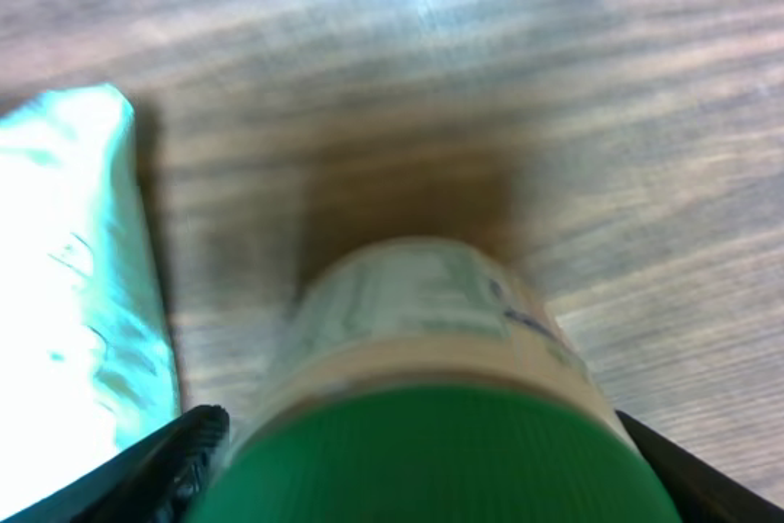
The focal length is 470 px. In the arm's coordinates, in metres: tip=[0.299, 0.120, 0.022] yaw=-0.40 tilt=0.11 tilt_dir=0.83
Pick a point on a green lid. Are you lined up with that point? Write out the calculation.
Green lid: pixel (423, 455)
Going straight down, the gripper lands at: (410, 357)
Gap right in the picture ≈ 0.000 m
Gap up in the picture ≈ 0.027 m, after correcting for the viewing angle (in raw pixels, the point is below the landing spot)
Picture right, in the arm's axes = (cos(yaw), sin(yaw)) = (cos(-0.40), sin(-0.40)) = (0.921, -0.389)
Picture up, in the arm's axes = (-sin(yaw), cos(yaw)) = (0.389, 0.921)
Move = gap right × picture right + gap up × picture up = 0.000 × (0.921, -0.389) + 0.027 × (0.389, 0.921) = (0.011, 0.025) m
Goal = tip + move = (0.299, 0.120) + (0.011, 0.025) = (0.310, 0.145) m
Length of the move = √(0.011² + 0.025²) = 0.027 m
Lined up (within 0.02 m)? 0.027 ≥ 0.02, so no
